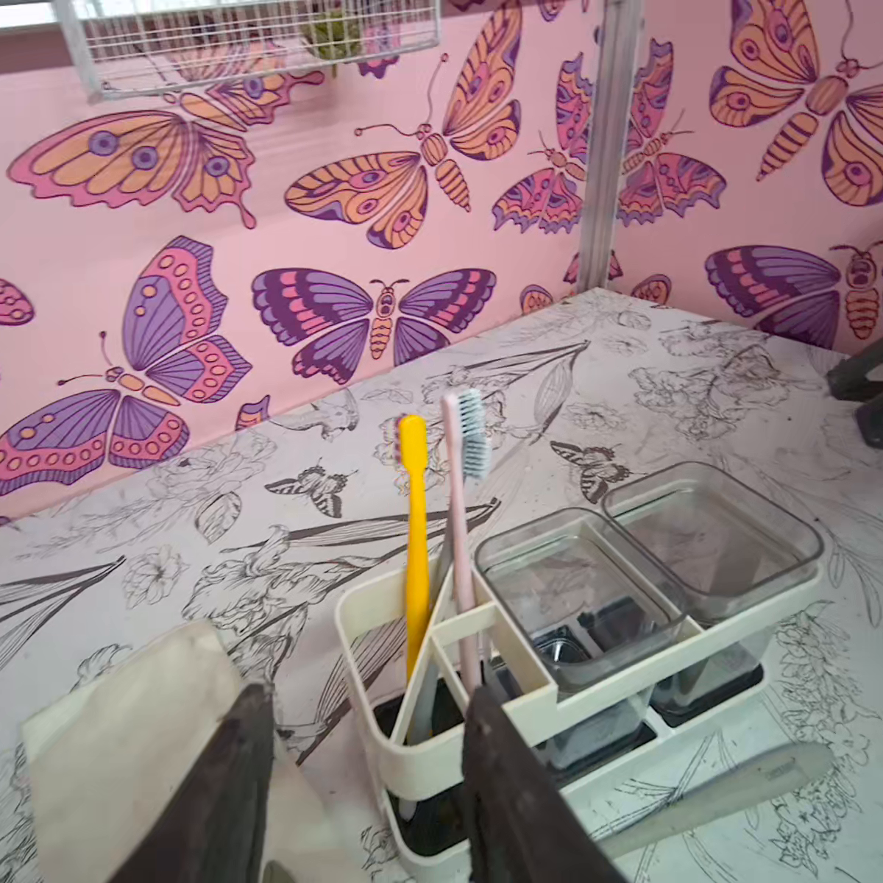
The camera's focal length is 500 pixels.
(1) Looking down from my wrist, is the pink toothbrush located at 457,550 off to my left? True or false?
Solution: false
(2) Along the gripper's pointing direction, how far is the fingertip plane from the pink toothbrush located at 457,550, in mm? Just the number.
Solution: 127
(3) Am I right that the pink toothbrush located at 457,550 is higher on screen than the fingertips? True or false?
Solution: true
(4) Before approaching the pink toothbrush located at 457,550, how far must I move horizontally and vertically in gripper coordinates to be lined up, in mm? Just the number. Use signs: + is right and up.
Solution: 42, -67
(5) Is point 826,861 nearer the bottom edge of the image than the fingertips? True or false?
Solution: true
